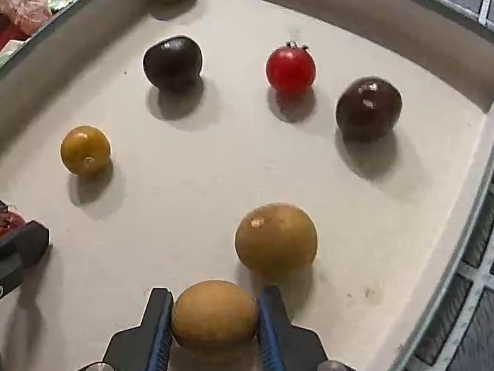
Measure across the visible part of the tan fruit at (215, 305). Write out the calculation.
True size ≈ 2.2 cm
Opposite edges: (215, 279), (215, 353)
Size in the image = 353 - 279 = 74 px
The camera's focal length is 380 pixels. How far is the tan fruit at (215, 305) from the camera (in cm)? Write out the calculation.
Depth = focal length · true size / size in the image = 380 · 2.2 / 74 = 11.3 cm
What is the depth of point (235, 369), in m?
0.122
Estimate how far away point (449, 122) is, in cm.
15.0
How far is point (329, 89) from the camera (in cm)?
16.5
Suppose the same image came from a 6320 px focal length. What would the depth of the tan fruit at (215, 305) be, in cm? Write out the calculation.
Depth = focal length · true size / size in the image = 6320 · 2.2 / 74 = 187.9 cm
